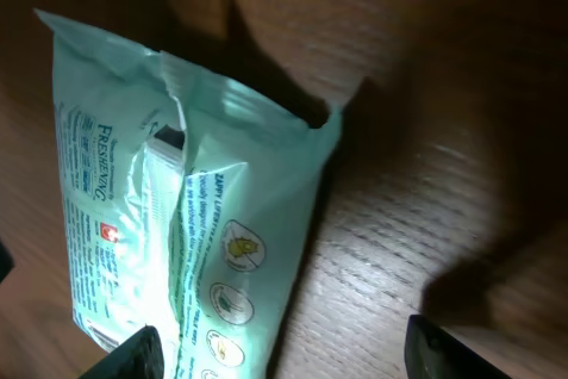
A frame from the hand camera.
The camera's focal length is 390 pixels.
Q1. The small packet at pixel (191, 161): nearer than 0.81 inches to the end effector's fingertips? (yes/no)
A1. No

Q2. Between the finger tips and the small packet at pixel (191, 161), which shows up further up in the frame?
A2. The small packet at pixel (191, 161)

